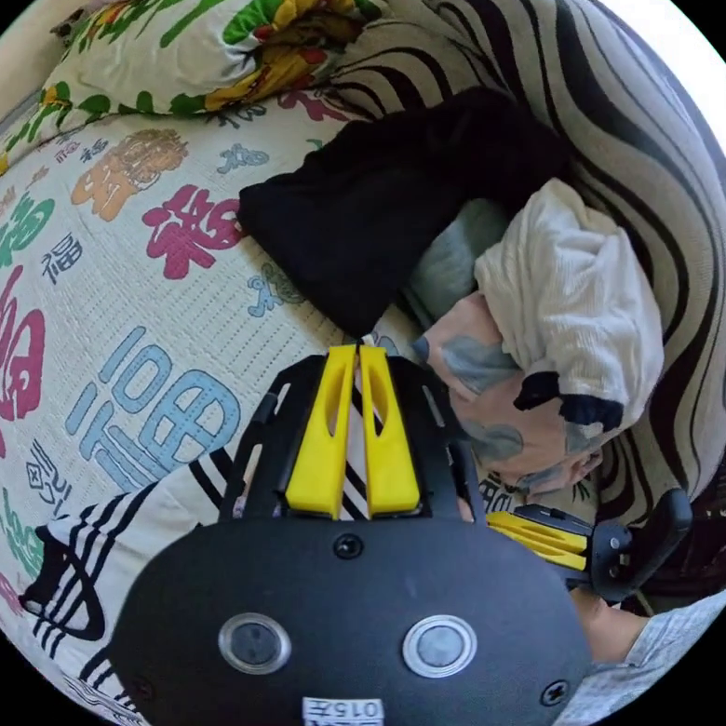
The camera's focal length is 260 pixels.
The photo places the spot at pixel x=143, y=239 at a depth of 193 mm.
Measured from the camera, the spot at pixel x=322, y=278 is 206 mm away.
In this photo, of the spot at pixel x=423, y=471 and the spot at pixel x=368, y=289, the one closer to the camera is the spot at pixel x=423, y=471.
The spot at pixel x=199, y=167 has a depth from the camera of 229 mm.
The real-world distance between the spot at pixel x=368, y=289 and the spot at pixel x=423, y=471 is approximately 167 mm.
